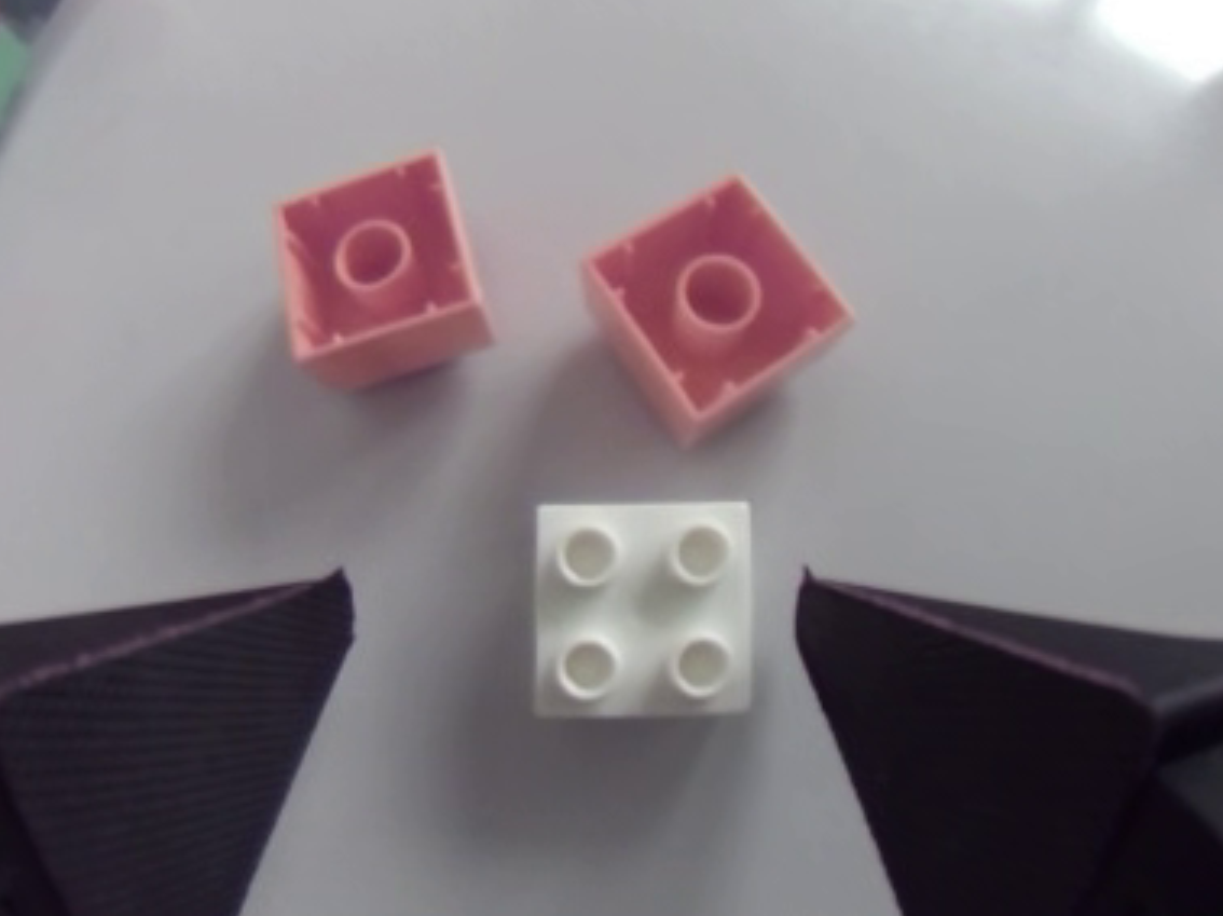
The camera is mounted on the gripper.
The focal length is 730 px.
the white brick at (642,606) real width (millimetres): 31
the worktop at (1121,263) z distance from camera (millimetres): 131
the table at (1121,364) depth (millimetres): 125
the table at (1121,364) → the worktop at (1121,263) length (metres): 0.025
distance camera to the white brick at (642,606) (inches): 4.0
